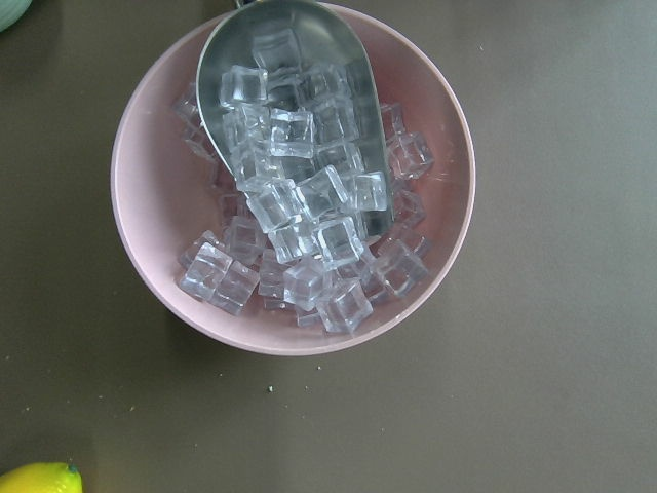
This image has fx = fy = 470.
Measured from the camera, the spot at (12, 30) is 14.7 inches away.
The depth of the spot at (307, 72) is 10.9 inches.
The spot at (374, 227) lies at roughly 10.9 inches from the camera.
Looking through the camera, the spot at (199, 104) is about 10.5 inches away.
